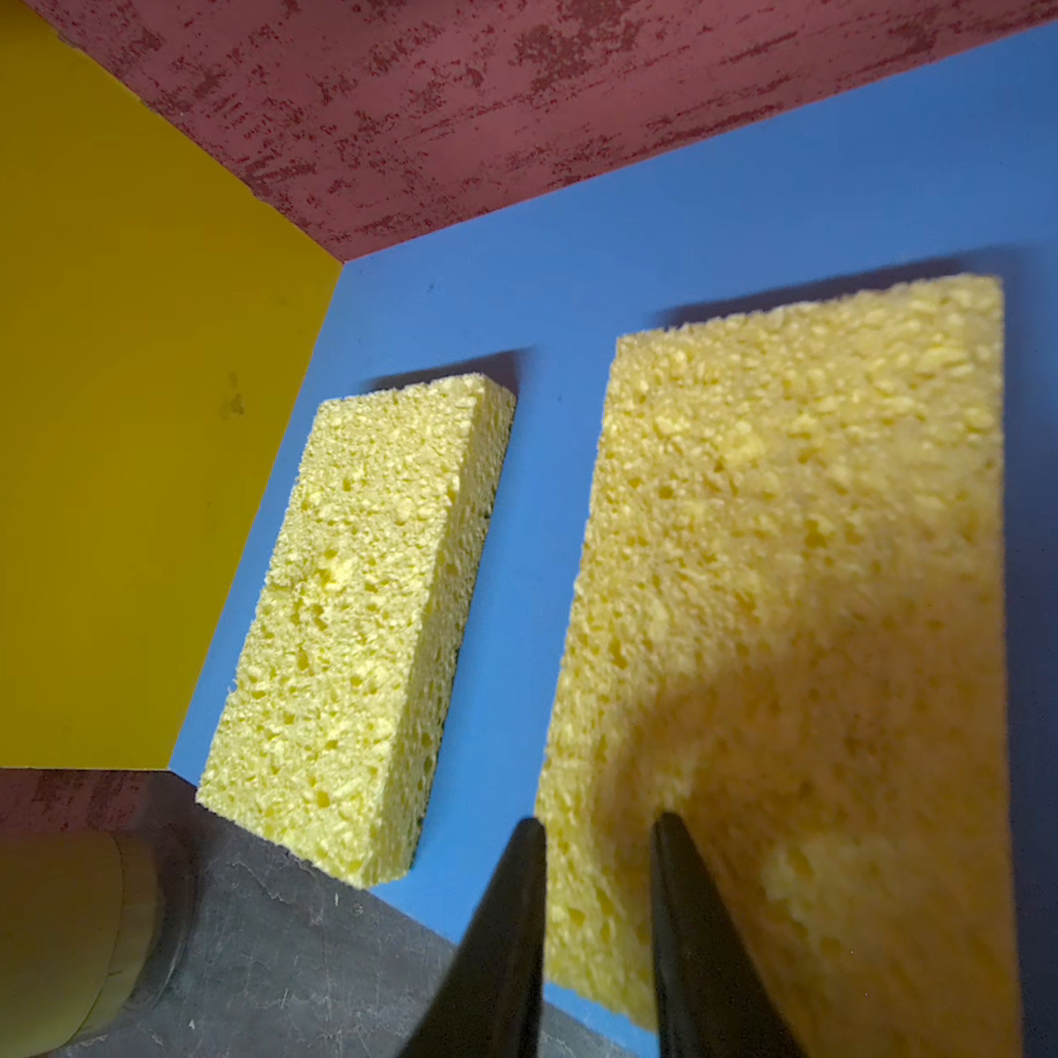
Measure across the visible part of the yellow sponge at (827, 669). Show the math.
Actual span ≈ 7.2 cm
Edges: (560, 676), (1004, 665)
Span in pixels = √((1004 - 560)² + (676 - 665)²) = 444 px
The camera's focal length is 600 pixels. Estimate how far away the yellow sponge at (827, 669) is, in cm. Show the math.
Distance = focal length × actual span / span in pixels = 600 × 7.2 / 444 = 9.7 cm
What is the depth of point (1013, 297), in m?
0.11
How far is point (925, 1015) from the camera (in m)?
0.07
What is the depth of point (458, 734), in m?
0.15
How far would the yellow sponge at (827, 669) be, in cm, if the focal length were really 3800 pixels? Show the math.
Distance = focal length × actual span / span in pixels = 3800 × 7.2 / 444 = 61.6 cm
